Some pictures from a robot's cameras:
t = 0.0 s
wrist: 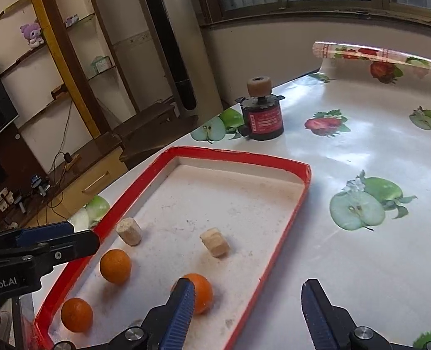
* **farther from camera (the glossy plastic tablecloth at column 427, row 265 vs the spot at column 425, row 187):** the spot at column 425, row 187
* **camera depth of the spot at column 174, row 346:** 7.6 cm
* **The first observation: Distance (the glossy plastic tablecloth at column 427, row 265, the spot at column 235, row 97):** 216.1 cm
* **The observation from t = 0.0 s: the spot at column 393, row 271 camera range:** 16.5 cm
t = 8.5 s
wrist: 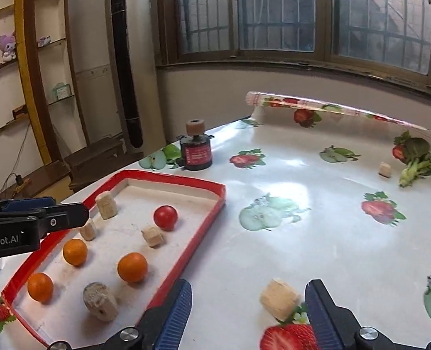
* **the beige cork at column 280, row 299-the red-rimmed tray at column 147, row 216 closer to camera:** the beige cork
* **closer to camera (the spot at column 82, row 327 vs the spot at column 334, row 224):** the spot at column 82, row 327
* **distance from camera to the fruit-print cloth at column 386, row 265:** 23.8 cm
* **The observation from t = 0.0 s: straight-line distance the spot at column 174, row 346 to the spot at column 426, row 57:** 135.3 cm
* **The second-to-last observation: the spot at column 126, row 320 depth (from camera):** 20.4 cm
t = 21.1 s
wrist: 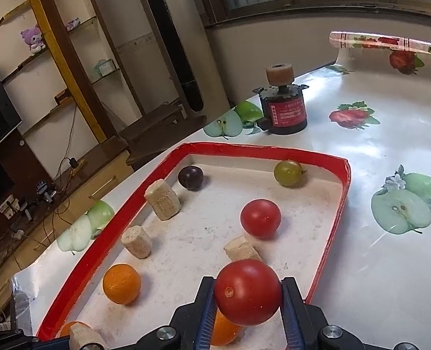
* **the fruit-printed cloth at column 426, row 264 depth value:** 13.4 cm
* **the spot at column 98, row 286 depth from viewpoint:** 22.5 cm
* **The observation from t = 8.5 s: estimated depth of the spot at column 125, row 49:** 169.1 cm
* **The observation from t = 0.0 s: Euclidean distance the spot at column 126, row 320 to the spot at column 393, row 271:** 24.7 cm
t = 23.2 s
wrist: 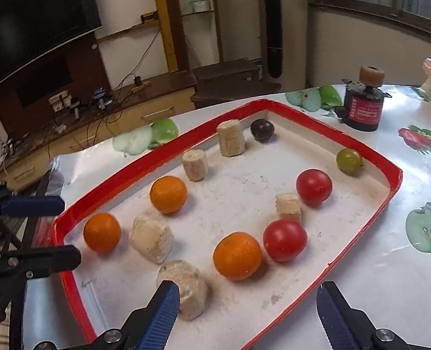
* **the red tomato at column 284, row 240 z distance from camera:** 17.1 cm
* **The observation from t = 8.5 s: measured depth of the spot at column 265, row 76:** 150.2 cm
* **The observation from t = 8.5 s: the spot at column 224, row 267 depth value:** 27.2 cm
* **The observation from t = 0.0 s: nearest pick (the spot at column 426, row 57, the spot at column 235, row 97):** the spot at column 426, row 57
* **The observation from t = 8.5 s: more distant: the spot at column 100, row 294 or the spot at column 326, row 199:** the spot at column 326, row 199
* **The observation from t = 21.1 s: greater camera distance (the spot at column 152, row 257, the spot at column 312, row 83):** the spot at column 312, row 83
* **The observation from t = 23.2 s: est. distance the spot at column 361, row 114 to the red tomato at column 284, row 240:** 23.7 cm
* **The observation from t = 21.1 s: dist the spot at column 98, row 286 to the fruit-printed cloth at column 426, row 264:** 30.0 cm
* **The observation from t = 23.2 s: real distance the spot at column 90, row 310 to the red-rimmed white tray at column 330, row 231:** 21.7 cm
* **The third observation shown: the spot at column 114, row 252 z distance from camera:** 24.8 cm
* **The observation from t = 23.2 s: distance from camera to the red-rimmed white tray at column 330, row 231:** 19.7 cm
